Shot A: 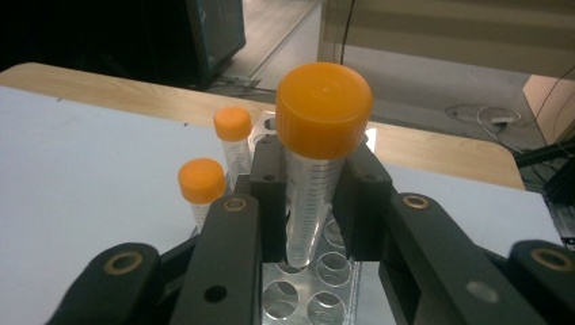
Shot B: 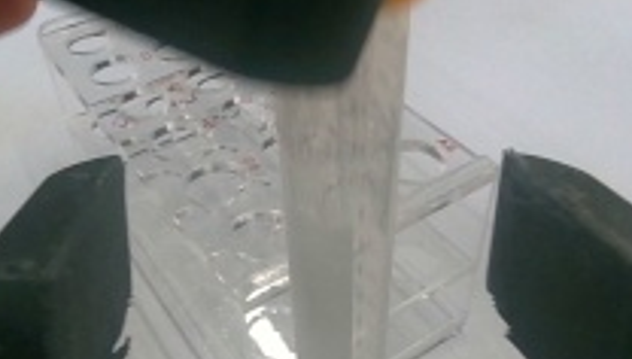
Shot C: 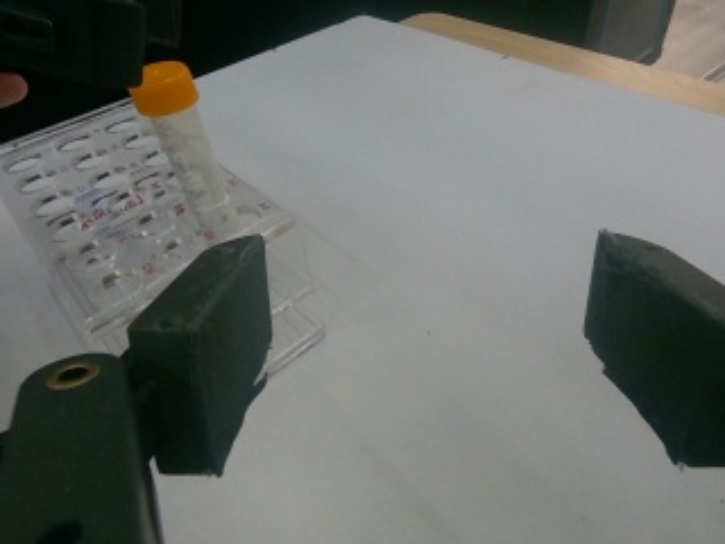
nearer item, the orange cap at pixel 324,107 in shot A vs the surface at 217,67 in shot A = the orange cap at pixel 324,107 in shot A
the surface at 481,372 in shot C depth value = 21.1 cm
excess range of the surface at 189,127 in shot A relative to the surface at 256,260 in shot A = 31.0 cm
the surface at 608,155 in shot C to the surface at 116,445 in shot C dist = 33.6 cm
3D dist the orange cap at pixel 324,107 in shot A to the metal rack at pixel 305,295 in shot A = 11.9 cm
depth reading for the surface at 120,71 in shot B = 22.5 cm
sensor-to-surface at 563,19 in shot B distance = 37.7 cm
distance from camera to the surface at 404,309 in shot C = 24.3 cm
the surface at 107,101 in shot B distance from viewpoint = 21.3 cm
